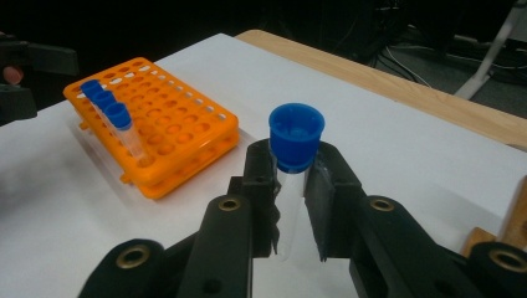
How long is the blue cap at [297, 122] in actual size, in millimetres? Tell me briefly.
Best guess, 19 millimeters.
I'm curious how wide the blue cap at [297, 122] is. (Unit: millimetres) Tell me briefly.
My estimate is 13 millimeters.
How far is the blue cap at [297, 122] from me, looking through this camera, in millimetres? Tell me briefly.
Approximately 72 millimeters.
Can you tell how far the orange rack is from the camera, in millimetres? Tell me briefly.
The depth is 296 millimeters.
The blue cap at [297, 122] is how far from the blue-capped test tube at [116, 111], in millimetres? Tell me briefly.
It's about 190 millimeters.
